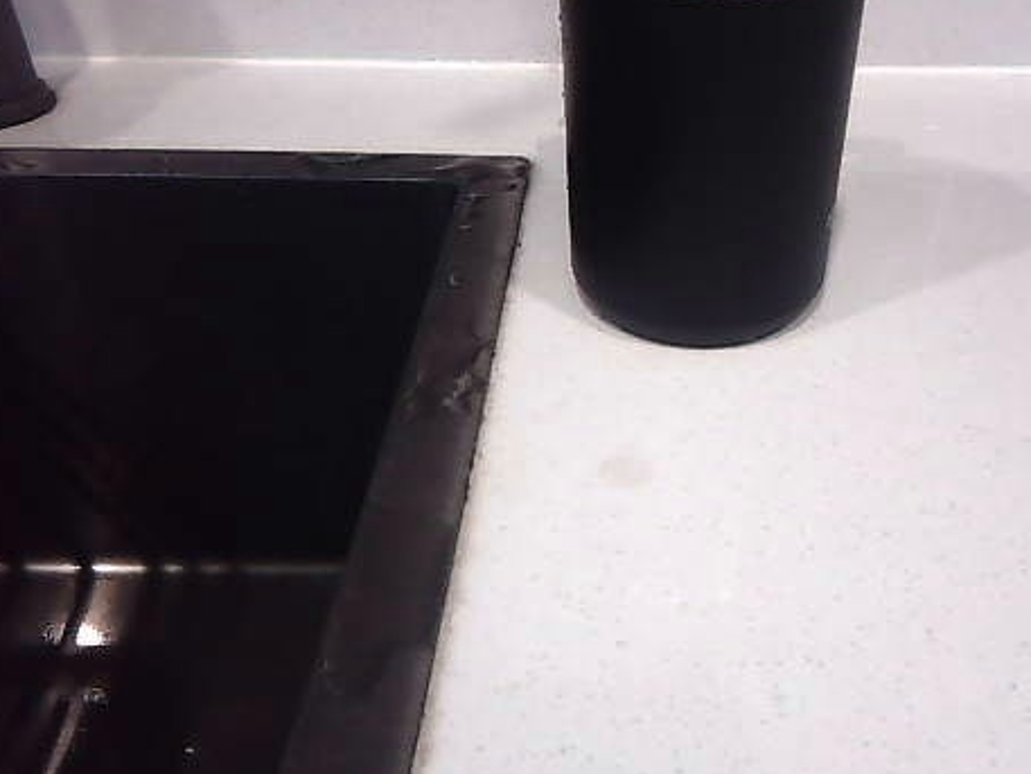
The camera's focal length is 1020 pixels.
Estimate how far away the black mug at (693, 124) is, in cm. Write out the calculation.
Real size ~ 8.1 cm
Opposite edges: (565, 124), (847, 124)
Size in the image = 847 - 565 = 282 px
Distance = focal length * real size / size in the image = 1020 * 8.1 / 282 = 29.3 cm
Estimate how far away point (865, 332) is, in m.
0.324
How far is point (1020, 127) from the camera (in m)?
0.453
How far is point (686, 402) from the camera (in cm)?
29.5
